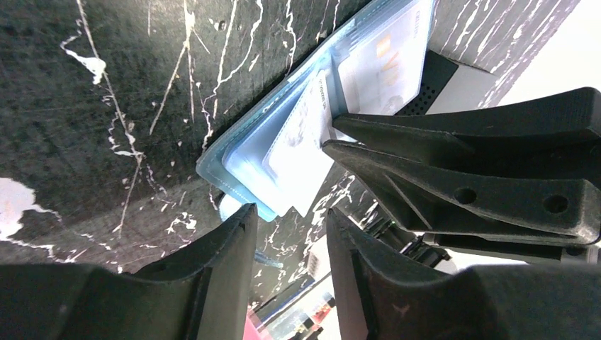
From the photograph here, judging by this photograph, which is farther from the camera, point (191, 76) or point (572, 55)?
point (572, 55)

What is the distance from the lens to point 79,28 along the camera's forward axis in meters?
0.077

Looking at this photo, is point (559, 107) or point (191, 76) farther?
point (559, 107)

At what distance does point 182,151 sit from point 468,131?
140 millimetres

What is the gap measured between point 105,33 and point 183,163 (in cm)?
6.3

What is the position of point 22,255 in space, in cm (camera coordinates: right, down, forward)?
(-10.0, 3.0, 11.1)

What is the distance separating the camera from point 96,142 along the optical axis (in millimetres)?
101

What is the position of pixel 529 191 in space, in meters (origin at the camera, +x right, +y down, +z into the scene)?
(0.098, 0.008, 0.126)

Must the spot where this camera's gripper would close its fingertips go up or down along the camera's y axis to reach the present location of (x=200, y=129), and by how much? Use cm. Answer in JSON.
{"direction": "up", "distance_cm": 3.6}

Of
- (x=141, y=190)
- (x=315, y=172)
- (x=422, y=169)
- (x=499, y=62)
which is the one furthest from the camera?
(x=499, y=62)

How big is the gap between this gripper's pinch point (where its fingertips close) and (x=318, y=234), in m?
0.226

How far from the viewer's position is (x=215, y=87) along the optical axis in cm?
11.9

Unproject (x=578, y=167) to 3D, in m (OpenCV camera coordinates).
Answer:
(0.123, -0.002, 0.131)

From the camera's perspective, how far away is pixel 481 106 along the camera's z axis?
1.682 feet

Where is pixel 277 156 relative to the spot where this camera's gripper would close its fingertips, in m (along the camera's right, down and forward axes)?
(-0.007, -0.026, 0.009)

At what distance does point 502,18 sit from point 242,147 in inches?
11.68

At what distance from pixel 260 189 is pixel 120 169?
2.99 inches

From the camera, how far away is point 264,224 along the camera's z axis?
240mm

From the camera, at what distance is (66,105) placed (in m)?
0.087

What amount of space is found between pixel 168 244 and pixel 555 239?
0.596 ft

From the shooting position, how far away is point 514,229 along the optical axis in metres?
0.134

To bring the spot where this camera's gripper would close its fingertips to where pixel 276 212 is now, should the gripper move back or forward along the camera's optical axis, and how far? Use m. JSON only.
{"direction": "forward", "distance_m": 0.058}

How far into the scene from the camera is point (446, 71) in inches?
8.76

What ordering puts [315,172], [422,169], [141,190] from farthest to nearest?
[315,172] > [422,169] > [141,190]

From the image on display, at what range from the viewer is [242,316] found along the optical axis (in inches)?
4.53

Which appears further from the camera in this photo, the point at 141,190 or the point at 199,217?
the point at 199,217

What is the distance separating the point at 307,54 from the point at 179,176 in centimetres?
8.1
